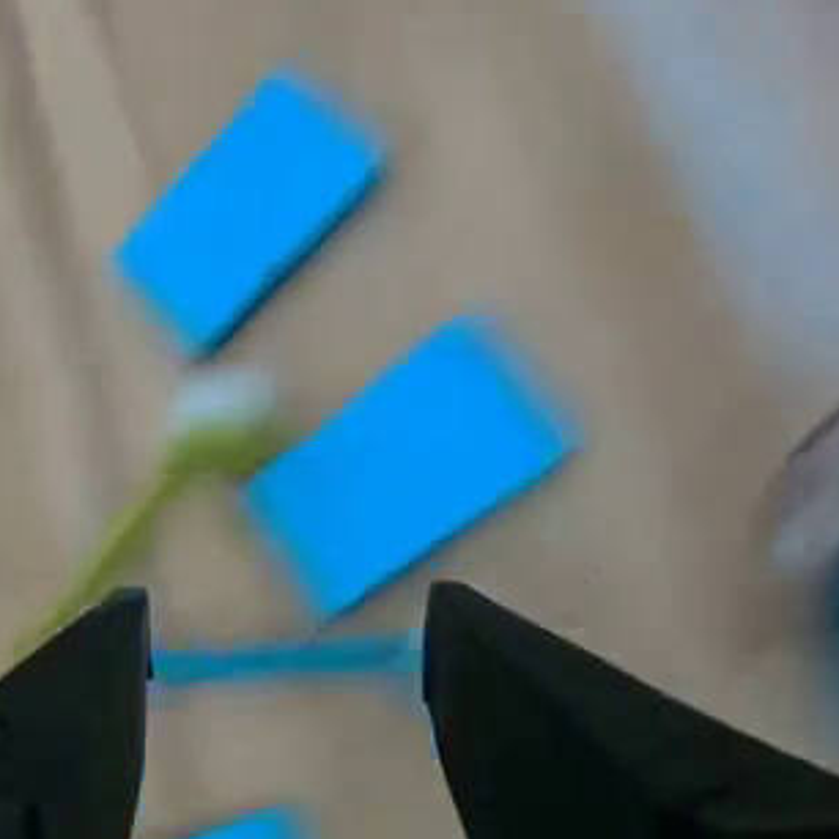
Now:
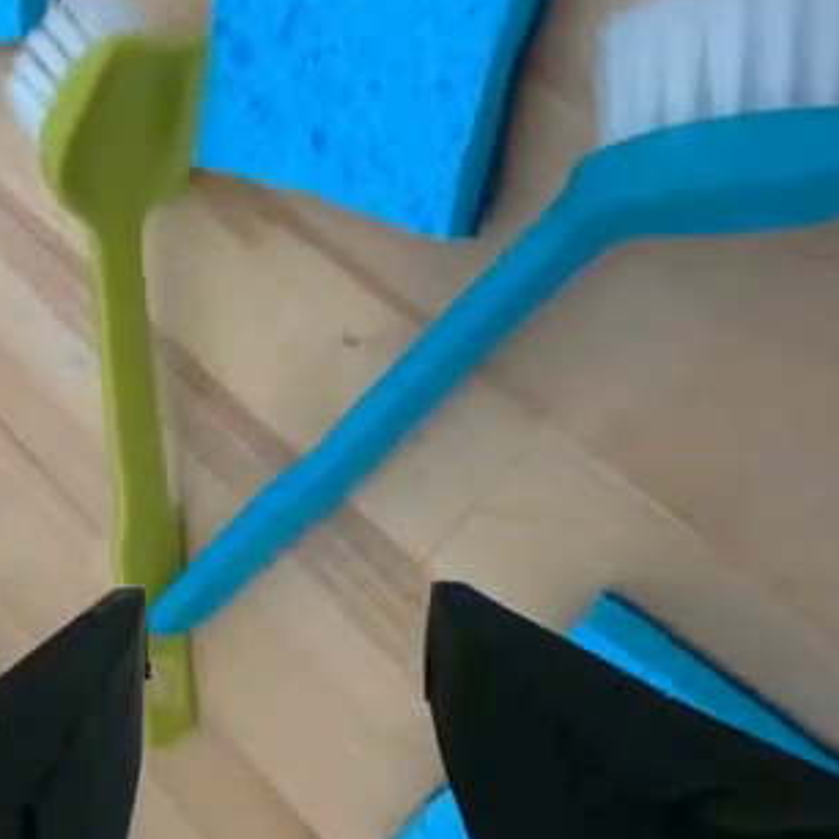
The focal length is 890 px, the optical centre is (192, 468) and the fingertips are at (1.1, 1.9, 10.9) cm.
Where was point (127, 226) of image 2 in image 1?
[186, 485]
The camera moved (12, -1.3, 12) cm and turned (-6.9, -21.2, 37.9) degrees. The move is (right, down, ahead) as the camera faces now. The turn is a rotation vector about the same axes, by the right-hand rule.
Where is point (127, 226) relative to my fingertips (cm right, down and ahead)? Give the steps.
In image 1: (186, 485)
Lens distortion: small
Without the rotation = (186, 485) rotated by (6.9, 21.2, -37.9) degrees = (483, 270)
Shift in x = 483 − 127 = 356 px
Pixels from centre = 483 − 192 = 291 px
Depth = (focal length × move right − pixels from centre × move ahead) ÷ shift = (890 × 12 − 291 × 12) ÷ 356 = (10680 − 3492) ÷ 356 = 7188 ÷ 356 = 20.2 cm
Right of the camera = (x − centre x) × depth ÷ focal length = (127 − 192) × 20.2 ÷ 890 = -1.5 cm
Down from the camera = (y − centre y) × depth ÷ focal length = (226 − 468) × 20.2 ÷ 890 = -5.5 cm
From the fingertips = (right, down, depth) − fingertips = (-1.5, -5.5, 20.2) − (1.1, 1.9, 10.9) = (-2.6, -7.4, 9.3) cm
Between the fingers? no
